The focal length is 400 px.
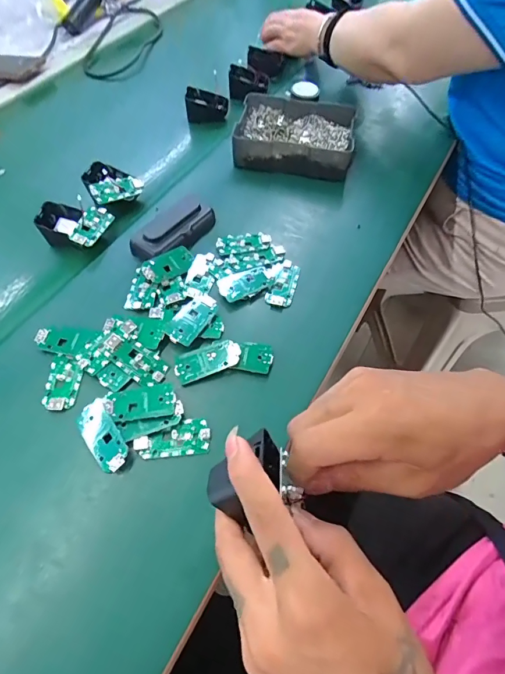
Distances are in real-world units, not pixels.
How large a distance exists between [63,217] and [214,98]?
0.330m

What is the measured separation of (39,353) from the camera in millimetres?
401

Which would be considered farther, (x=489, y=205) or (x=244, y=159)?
(x=489, y=205)

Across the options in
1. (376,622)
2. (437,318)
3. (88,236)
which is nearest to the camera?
(376,622)

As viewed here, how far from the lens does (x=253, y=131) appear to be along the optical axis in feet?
1.934

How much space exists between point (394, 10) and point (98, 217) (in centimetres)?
49.9

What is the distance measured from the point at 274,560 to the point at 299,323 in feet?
0.950

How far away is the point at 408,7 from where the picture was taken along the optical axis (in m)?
0.538

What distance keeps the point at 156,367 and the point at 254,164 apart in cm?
34.1

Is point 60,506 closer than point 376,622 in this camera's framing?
No

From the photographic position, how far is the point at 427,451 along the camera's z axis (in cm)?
20.5

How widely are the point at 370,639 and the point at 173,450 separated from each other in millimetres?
217

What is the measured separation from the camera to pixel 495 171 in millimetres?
614

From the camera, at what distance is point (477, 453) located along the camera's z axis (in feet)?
0.699

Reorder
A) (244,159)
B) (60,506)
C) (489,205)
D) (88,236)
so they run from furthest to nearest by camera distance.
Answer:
(489,205)
(244,159)
(88,236)
(60,506)

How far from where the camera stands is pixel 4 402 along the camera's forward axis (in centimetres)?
38.6

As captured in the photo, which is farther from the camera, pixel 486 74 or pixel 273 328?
pixel 486 74

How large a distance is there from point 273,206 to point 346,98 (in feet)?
1.259

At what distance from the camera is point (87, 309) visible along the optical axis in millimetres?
431

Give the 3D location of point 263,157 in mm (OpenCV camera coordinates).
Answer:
(16, -248, 559)

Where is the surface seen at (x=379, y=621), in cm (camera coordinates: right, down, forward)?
(5.6, 12.6, 17.9)

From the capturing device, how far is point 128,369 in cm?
38.6

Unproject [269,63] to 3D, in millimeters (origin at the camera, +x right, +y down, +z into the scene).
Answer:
(33, -519, 766)
